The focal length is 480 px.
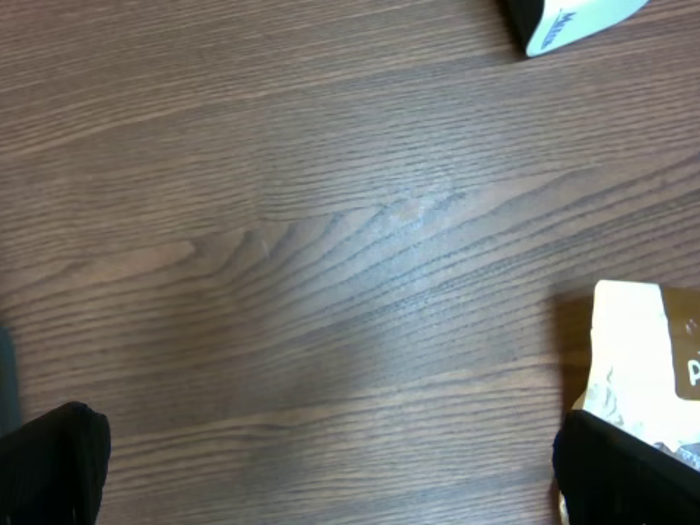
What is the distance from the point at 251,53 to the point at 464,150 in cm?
16.2

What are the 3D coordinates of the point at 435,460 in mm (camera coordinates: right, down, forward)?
(57, 133, 320)

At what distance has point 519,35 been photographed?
33.4 cm

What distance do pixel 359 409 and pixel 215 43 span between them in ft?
0.887

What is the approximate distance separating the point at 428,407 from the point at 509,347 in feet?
0.225

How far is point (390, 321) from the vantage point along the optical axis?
32.2cm

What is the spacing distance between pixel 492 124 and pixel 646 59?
0.120 metres

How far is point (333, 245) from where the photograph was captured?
32.2 cm

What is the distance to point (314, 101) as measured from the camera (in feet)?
1.069

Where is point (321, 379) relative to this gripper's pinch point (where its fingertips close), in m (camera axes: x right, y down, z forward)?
(-0.014, 0.045, 0.223)

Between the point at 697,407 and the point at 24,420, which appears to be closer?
the point at 697,407

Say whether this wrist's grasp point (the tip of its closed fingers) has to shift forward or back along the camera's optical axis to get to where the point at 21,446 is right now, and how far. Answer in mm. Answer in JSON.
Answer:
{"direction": "back", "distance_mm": 24}

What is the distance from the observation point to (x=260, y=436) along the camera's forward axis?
0.314 metres

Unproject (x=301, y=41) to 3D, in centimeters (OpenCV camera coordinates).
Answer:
(-3.4, -15.4, 32.7)

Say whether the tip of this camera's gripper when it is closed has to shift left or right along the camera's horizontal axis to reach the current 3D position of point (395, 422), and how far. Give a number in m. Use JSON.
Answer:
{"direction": "right", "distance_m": 0.036}

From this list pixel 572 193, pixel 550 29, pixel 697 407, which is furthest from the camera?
pixel 572 193

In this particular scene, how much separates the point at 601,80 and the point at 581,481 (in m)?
0.327

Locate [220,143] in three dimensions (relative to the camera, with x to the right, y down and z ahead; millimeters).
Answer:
(-89, -82, 321)

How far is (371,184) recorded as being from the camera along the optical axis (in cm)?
32.5

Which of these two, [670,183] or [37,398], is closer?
[37,398]

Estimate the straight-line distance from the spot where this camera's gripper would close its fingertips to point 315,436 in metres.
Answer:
0.237

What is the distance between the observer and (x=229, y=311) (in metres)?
0.317

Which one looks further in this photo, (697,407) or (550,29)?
(550,29)

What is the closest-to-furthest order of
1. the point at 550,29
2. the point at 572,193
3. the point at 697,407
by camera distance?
1. the point at 697,407
2. the point at 550,29
3. the point at 572,193

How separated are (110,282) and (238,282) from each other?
0.287 ft

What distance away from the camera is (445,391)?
1.058ft

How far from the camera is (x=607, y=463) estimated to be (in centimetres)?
8.1
